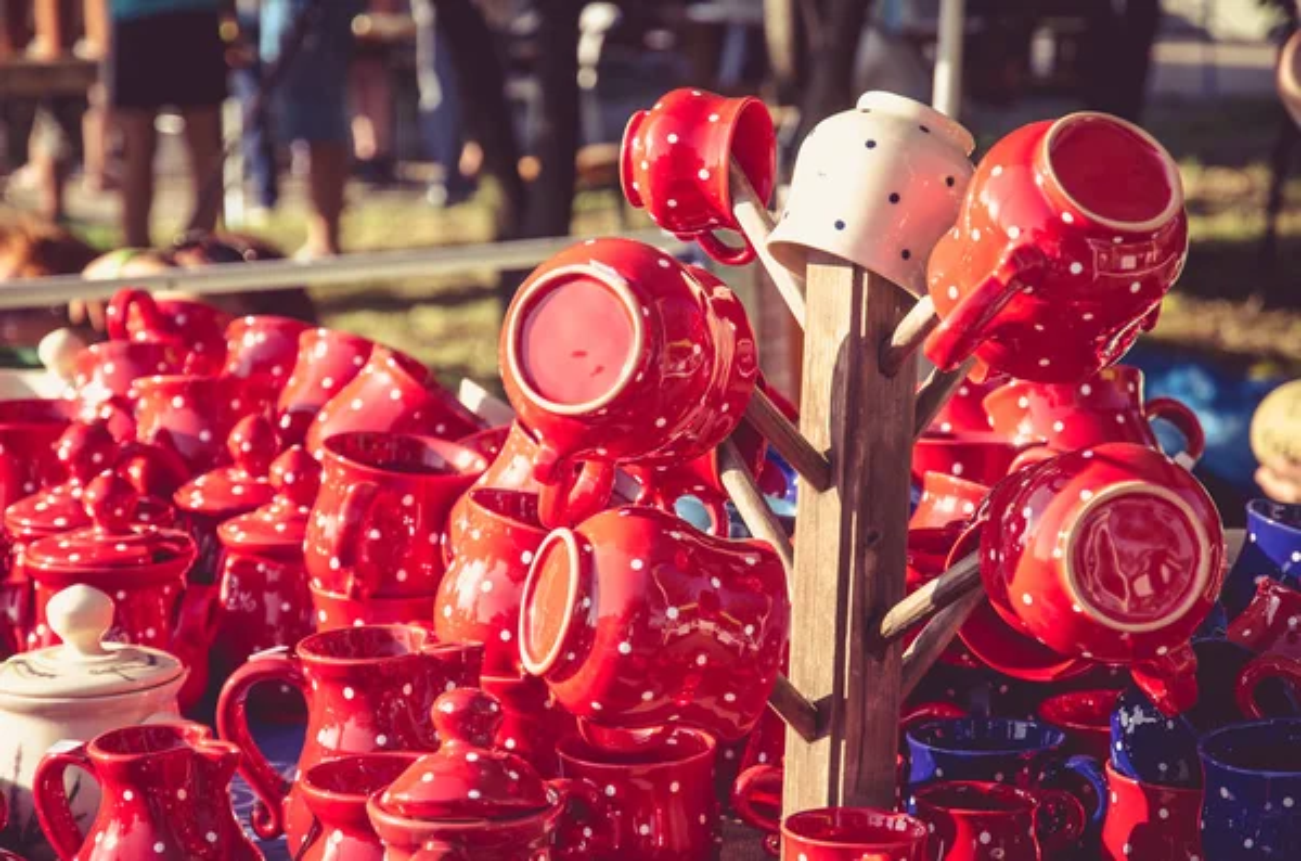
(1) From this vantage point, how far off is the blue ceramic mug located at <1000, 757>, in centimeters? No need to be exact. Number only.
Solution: 136
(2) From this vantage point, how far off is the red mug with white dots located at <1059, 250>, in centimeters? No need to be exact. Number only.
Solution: 120
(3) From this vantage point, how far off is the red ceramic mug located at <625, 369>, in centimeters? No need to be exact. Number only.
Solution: 121
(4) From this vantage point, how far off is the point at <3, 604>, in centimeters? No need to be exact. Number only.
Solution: 165
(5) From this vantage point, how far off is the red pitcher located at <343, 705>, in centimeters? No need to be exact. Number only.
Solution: 138
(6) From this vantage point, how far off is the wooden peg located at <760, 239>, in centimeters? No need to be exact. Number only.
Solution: 137
